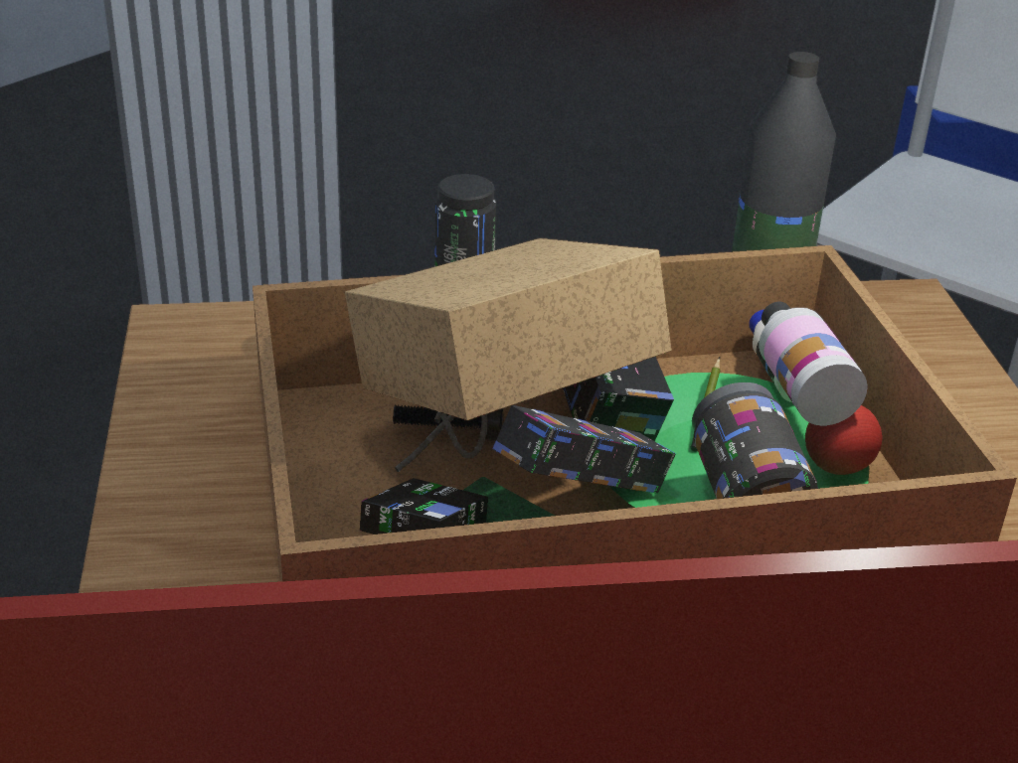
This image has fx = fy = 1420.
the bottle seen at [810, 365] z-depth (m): 1.26
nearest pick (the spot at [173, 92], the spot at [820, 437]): spot at [820, 437]
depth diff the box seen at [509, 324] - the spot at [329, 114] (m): -1.64
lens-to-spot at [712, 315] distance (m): 1.50
